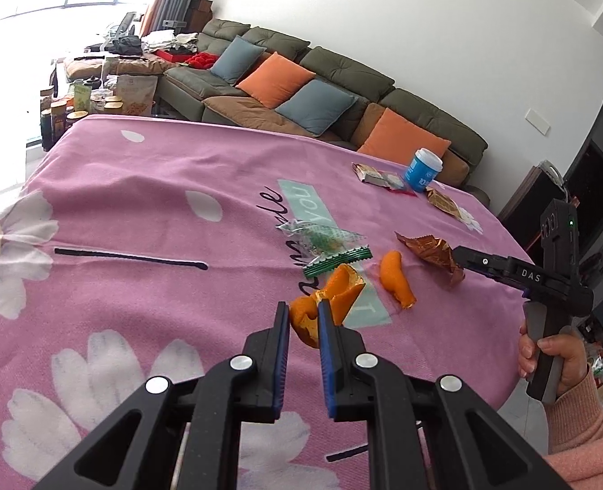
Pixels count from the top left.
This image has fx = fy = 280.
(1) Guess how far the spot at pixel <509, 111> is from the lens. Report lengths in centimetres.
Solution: Looks like 121.5 centimetres.
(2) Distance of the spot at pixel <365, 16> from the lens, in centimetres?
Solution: It's about 147.6 centimetres away.
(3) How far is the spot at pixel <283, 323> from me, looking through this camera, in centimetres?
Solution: About 10.6 centimetres.
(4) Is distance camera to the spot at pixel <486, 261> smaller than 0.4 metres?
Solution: Yes
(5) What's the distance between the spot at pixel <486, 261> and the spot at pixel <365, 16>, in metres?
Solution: Straight line: 2.126 metres.
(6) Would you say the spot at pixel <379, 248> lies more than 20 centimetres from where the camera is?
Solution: Yes
